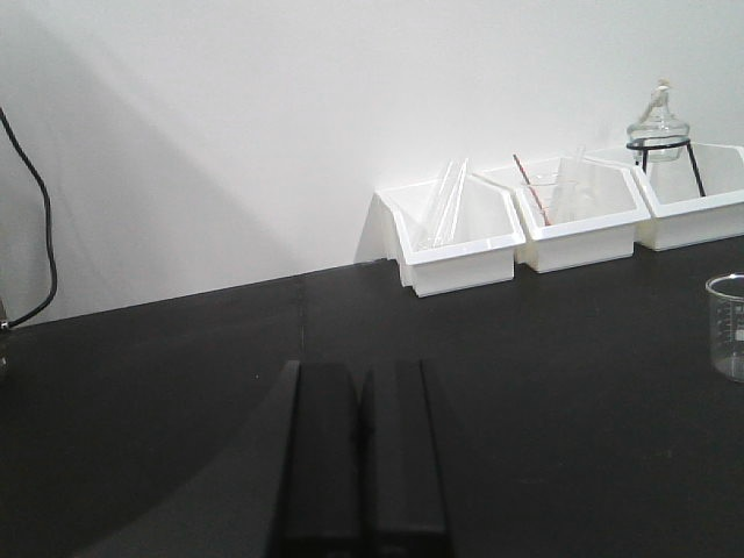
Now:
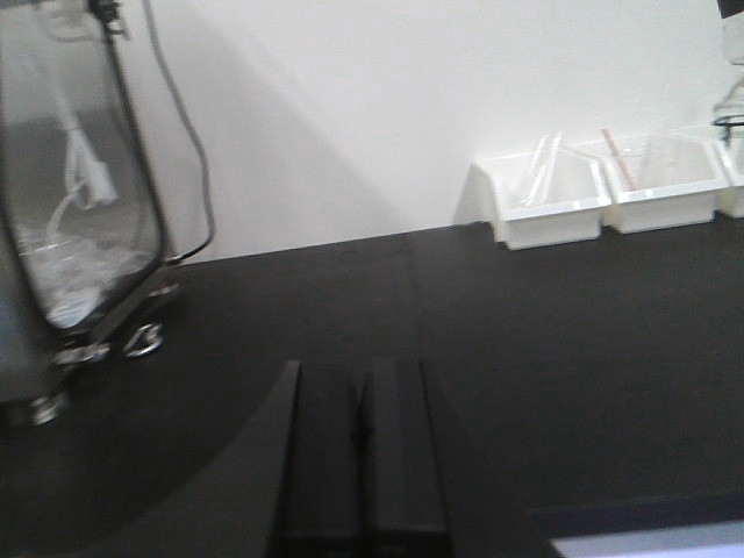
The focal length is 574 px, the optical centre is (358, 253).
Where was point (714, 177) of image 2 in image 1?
[633, 207]
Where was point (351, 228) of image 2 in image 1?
[238, 271]
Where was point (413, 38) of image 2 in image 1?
[298, 52]
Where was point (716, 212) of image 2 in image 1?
[636, 244]
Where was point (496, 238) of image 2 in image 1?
[403, 283]
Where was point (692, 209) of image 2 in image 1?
[611, 243]
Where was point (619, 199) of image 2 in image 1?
[533, 236]
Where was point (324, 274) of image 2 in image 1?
[198, 336]
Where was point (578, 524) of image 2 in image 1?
out of view
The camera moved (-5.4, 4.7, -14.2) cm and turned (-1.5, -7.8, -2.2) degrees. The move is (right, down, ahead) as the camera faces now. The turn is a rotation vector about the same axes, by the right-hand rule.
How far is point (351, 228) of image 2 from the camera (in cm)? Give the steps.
Same point in image 1: (238, 271)
Lens distortion: small
With the camera's turn undone = (238, 271) rotated by (1.5, 7.8, 2.2) degrees = (317, 253)
Parallax in x = 317 - 351 = -34 px
Pixels from centre = 317 - 358 = -41 px
Depth = (focal length * move right - pixels from centre * move ahead) / parallax = (574 * (-5.4) - (-41) * (-14.2)) / (-34) = (-3099.6 - 582.2) / (-34) = -3681.8 / (-34) = 108.3 cm
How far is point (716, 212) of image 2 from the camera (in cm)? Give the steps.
Same point in image 1: (636, 244)
Lens distortion: small
With the camera's turn undone = (636, 244) rotated by (1.5, 7.8, 2.2) degrees = (741, 241)
Parallax in y = 241 - 212 = 29 px
Pixels from centre = 241 - 253 = -12 px
Depth = (focal length * move down - pixels from centre * move ahead) / parallax = (574 * 4.7 - (-12) * (-14.2)) / 29 = (2697.8 - 170.4) / 29 = 2527.4 / 29 = 87.2 cm
